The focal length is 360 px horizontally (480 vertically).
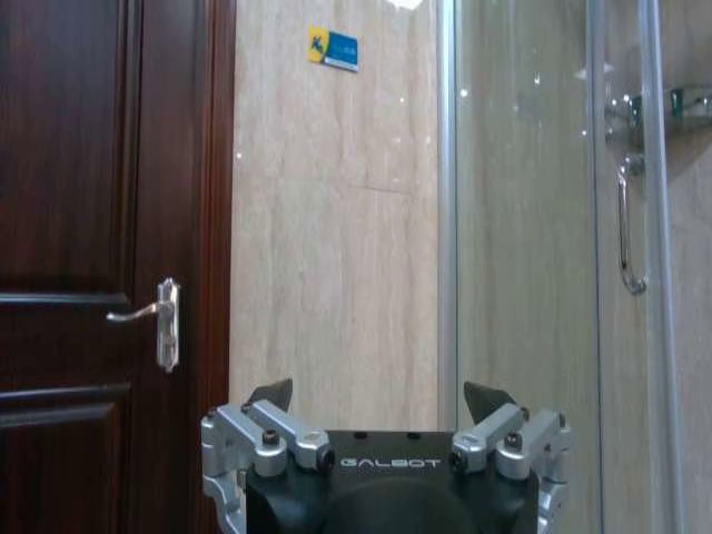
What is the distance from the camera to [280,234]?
29.78 inches

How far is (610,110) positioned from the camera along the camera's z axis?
0.563 meters

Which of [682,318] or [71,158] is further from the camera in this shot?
[682,318]

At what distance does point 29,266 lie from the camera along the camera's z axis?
0.674m

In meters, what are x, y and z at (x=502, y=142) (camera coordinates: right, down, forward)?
(0.313, -0.212, 0.786)

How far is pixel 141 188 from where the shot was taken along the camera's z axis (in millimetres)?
745

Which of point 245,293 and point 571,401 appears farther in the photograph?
point 245,293

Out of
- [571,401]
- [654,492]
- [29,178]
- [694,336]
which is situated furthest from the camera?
[694,336]

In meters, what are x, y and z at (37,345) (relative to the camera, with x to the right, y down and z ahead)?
(-0.601, 0.103, 0.673)

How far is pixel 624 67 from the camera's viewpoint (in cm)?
55.2

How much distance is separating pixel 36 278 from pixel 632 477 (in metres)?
1.038

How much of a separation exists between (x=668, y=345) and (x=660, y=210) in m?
0.143

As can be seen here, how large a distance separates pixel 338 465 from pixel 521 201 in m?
0.697

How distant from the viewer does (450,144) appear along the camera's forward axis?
90.0 cm

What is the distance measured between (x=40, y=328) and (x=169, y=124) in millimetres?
382

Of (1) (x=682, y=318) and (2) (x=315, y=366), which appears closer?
(2) (x=315, y=366)

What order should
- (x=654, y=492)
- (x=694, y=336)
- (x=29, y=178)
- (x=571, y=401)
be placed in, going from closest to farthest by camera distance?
(x=654, y=492)
(x=571, y=401)
(x=29, y=178)
(x=694, y=336)

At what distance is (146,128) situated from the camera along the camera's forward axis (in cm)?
75.1

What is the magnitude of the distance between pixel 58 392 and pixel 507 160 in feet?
3.130

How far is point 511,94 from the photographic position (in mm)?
770

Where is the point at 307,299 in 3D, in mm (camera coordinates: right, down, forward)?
(-109, 44, 769)

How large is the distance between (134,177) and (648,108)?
36.09 inches

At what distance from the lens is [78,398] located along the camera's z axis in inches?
27.24
